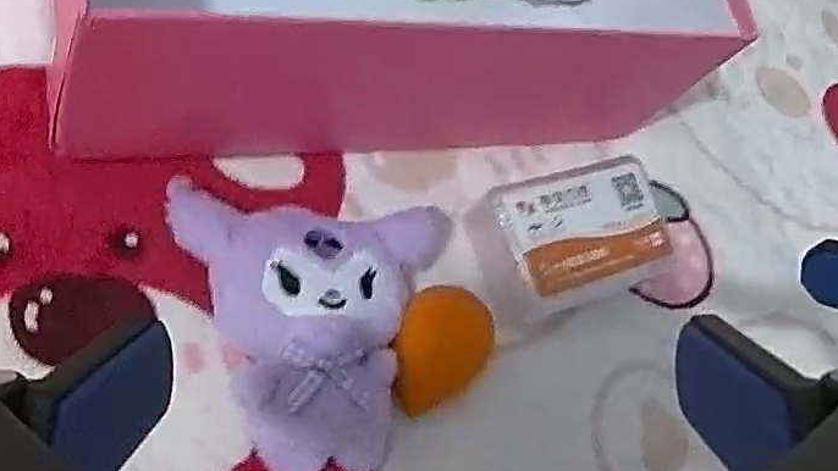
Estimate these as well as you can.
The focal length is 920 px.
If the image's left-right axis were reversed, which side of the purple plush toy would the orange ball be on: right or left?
Left
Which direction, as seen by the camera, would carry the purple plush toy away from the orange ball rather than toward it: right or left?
Left
